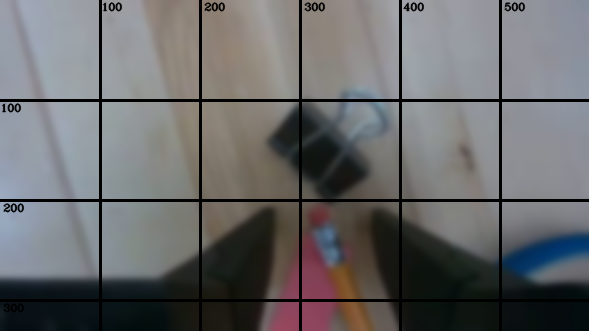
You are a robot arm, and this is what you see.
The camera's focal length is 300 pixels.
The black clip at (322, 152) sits 0.099 meters from the camera.
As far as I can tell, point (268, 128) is 0.110 meters from the camera.
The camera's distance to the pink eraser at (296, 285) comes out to 0.108 meters.
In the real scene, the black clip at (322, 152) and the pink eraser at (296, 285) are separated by 0.050 meters, point to point.
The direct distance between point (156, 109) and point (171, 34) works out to 0.028 meters.
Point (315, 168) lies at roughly 0.103 meters from the camera.
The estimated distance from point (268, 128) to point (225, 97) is 0.019 meters.
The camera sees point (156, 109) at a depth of 0.108 meters.
